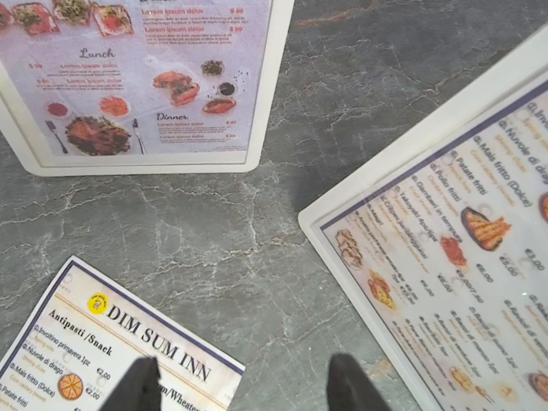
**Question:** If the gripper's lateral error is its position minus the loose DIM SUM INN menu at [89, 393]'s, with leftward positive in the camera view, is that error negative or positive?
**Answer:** negative

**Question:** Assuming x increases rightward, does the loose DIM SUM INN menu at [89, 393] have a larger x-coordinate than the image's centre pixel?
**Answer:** no

